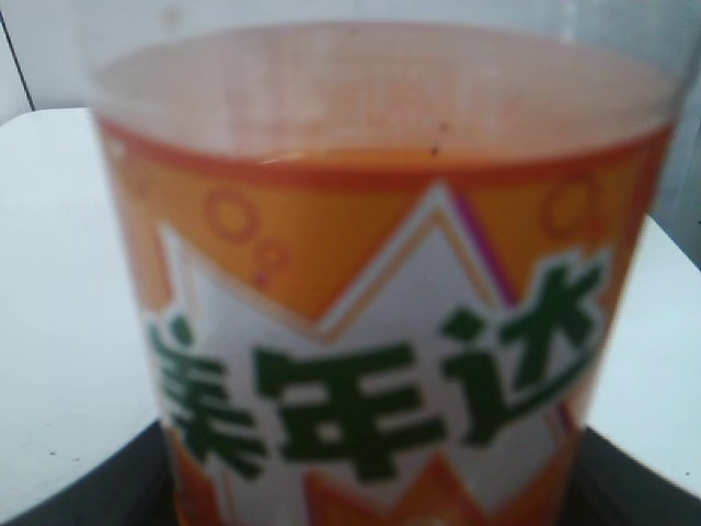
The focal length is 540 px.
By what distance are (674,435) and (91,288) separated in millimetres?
292

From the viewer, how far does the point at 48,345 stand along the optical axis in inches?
10.52

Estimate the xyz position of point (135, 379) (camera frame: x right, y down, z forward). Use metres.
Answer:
(-0.097, 0.061, 0.245)

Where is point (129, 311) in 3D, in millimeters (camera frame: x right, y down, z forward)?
(-117, 35, 287)

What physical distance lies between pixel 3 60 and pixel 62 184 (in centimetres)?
27.5

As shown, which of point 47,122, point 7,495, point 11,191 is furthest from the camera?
point 47,122

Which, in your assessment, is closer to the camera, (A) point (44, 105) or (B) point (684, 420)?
(B) point (684, 420)

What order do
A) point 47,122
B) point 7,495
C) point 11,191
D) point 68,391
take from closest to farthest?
1. point 7,495
2. point 68,391
3. point 11,191
4. point 47,122

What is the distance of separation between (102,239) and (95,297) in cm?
6.8

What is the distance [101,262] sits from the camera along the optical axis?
331 mm

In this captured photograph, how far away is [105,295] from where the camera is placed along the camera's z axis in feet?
0.988

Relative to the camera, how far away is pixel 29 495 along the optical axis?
0.640 ft

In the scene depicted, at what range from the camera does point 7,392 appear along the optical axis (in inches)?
9.48

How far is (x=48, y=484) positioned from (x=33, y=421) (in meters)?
0.037

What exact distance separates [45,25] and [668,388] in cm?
67.5

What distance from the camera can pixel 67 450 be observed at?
0.213m

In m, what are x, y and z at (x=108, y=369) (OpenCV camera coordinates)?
(-0.112, 0.058, 0.251)

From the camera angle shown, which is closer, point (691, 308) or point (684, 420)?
point (684, 420)

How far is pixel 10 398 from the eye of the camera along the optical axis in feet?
0.781

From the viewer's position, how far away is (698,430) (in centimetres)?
20.7

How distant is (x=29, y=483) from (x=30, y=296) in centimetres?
13.4

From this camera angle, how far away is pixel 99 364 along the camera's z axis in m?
0.254

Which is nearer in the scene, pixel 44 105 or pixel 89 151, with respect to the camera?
pixel 89 151
